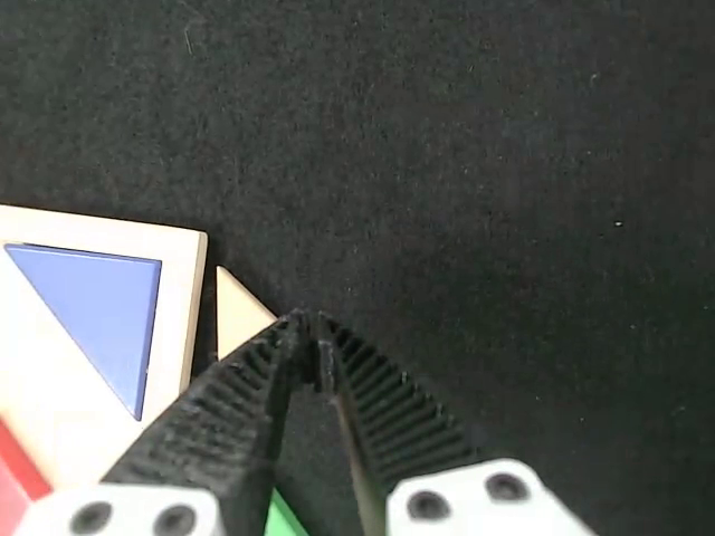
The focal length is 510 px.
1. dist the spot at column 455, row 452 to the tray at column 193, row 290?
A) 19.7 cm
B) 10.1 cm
B
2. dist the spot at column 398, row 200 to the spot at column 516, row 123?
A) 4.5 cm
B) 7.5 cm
A
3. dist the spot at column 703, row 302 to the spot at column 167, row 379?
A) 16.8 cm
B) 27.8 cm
A
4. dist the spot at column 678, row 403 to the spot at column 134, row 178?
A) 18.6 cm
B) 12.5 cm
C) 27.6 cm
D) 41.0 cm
A
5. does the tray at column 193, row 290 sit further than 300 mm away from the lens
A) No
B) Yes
A
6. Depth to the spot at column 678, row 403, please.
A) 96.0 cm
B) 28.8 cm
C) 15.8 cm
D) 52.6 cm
C
